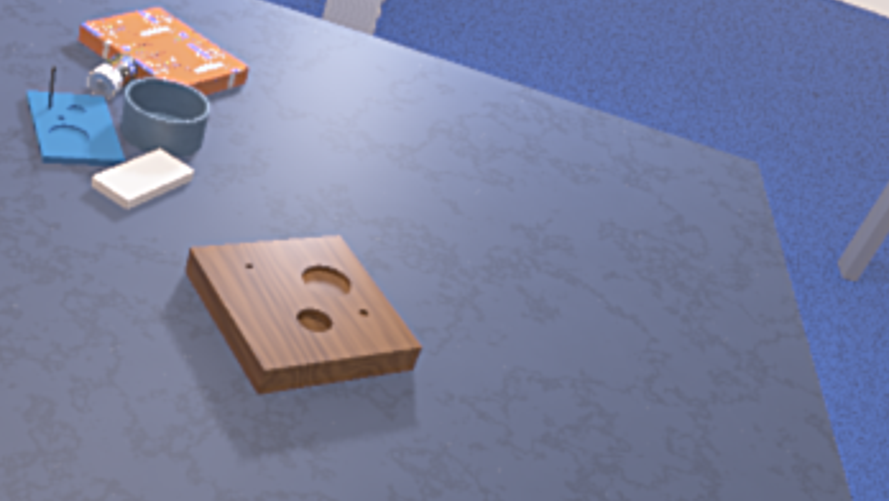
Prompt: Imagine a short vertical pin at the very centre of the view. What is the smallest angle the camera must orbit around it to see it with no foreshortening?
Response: 32°

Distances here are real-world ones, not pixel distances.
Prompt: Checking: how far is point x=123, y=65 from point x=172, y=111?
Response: 3 inches

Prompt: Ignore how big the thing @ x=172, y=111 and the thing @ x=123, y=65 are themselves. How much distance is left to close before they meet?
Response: 1 inch

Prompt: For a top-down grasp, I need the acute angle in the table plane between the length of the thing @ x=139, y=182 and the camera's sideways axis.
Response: 58°

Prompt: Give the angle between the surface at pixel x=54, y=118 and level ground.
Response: 5°

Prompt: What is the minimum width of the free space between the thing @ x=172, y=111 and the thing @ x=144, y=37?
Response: 1 inch

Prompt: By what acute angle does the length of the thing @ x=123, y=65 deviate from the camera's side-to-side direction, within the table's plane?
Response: 77°

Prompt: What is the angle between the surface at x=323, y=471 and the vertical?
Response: 90°

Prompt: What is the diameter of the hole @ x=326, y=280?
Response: 2 inches

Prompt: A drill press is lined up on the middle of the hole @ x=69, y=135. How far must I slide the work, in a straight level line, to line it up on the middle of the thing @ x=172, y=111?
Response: 4 inches

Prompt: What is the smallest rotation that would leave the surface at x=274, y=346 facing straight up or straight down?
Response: 0°

